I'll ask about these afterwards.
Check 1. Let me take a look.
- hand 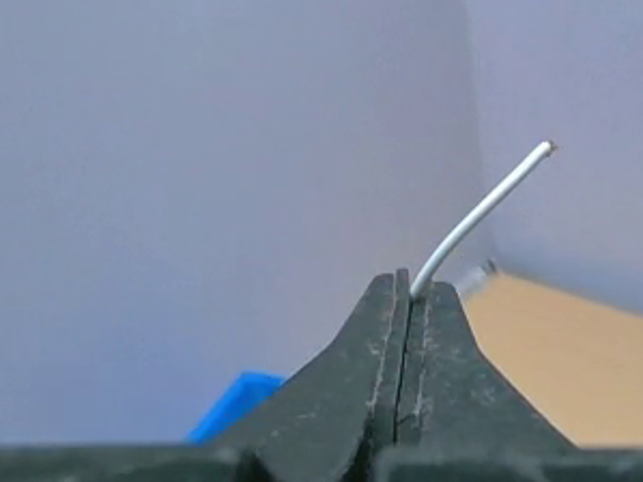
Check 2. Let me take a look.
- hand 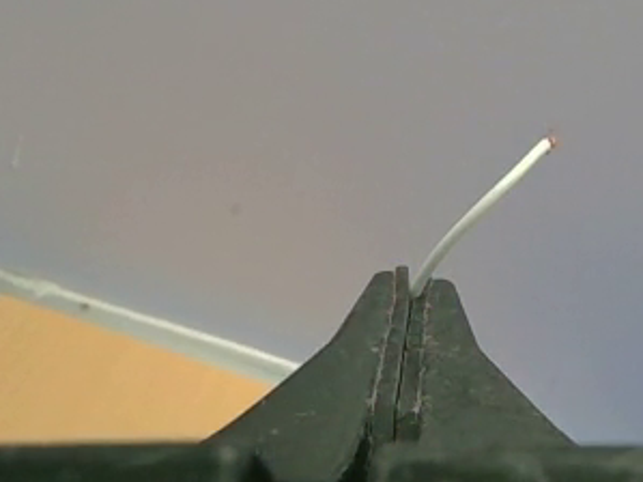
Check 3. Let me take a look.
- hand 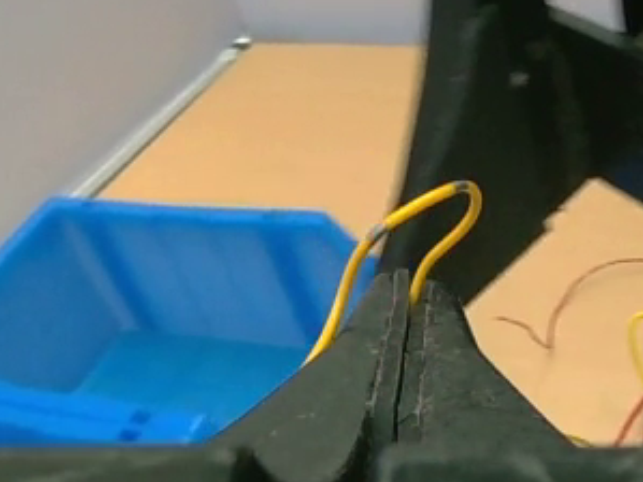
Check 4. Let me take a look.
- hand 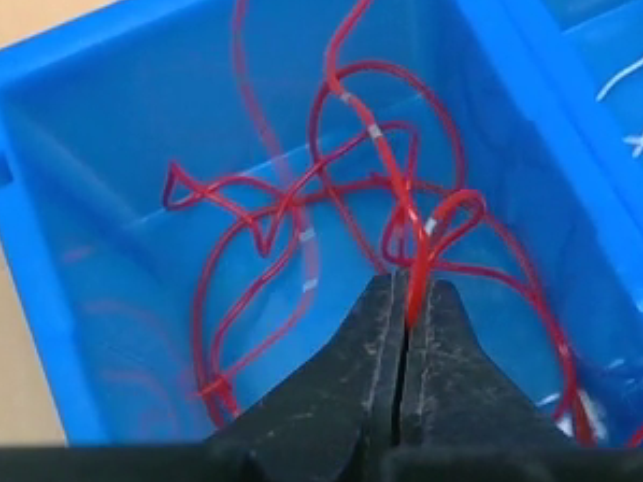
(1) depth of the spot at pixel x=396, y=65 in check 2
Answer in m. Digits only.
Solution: 0.587
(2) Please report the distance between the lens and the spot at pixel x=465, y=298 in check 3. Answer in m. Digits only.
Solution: 0.200
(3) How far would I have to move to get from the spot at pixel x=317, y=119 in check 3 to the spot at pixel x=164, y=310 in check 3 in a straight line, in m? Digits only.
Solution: 0.265
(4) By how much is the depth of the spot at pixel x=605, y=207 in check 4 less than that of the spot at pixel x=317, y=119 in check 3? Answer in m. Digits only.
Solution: 0.568
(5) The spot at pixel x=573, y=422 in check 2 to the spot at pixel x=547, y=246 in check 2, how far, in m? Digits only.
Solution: 0.190
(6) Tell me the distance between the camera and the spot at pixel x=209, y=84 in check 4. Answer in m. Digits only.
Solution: 0.280
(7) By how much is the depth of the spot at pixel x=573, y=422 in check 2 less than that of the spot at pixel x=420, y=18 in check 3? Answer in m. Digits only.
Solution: 0.113
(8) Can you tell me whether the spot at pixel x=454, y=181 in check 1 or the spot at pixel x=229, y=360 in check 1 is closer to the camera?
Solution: spot at pixel x=229, y=360 in check 1
